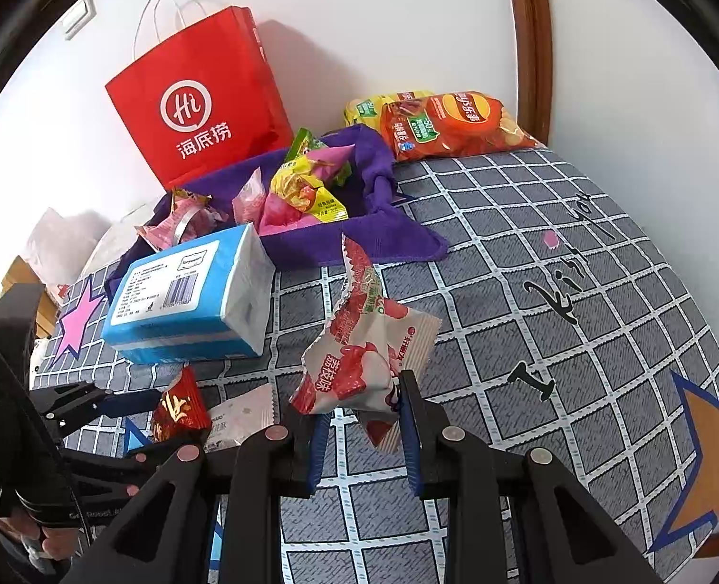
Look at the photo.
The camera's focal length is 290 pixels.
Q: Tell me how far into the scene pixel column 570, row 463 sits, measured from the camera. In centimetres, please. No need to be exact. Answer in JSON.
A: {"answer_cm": 11}
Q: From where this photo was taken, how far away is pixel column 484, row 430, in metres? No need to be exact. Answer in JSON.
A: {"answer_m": 0.14}
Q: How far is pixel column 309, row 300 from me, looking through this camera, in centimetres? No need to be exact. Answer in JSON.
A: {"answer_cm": 23}
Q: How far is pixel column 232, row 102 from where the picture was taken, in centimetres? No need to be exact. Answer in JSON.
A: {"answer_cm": 31}
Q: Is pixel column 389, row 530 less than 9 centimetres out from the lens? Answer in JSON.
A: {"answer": false}
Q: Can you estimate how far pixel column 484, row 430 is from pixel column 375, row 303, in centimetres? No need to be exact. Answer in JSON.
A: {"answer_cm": 10}
